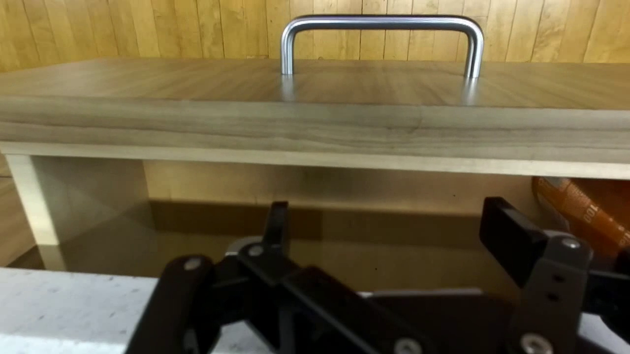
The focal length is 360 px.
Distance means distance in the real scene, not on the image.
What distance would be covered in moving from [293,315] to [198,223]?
0.721 feet

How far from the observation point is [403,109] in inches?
5.26

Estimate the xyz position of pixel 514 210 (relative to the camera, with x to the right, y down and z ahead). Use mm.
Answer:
(77, 15, 141)

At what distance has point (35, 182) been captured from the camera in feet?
0.602

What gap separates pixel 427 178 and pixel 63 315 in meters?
0.219

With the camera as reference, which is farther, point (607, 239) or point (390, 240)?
point (390, 240)

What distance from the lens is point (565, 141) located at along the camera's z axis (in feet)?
0.429

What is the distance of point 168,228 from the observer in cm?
29.6

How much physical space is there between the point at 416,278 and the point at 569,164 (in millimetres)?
177

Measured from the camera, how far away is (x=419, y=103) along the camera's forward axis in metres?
0.137

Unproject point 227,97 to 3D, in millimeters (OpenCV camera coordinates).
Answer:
(-37, -31, 147)

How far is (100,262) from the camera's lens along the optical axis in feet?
0.756

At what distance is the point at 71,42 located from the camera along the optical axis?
95.8 centimetres

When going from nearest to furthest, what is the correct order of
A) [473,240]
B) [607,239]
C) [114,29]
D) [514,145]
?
[514,145] < [607,239] < [473,240] < [114,29]

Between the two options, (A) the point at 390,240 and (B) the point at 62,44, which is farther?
(B) the point at 62,44

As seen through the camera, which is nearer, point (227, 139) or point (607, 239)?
point (227, 139)

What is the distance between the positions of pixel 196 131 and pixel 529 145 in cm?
12.8

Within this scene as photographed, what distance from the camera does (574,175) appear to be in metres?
0.138

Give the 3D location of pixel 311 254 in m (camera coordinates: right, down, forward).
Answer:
(-0.006, 0.066, 0.290)

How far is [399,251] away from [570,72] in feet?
0.534

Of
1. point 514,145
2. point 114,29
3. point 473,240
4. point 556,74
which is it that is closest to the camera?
point 514,145

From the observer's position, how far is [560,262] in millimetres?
99

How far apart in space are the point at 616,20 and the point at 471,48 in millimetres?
904
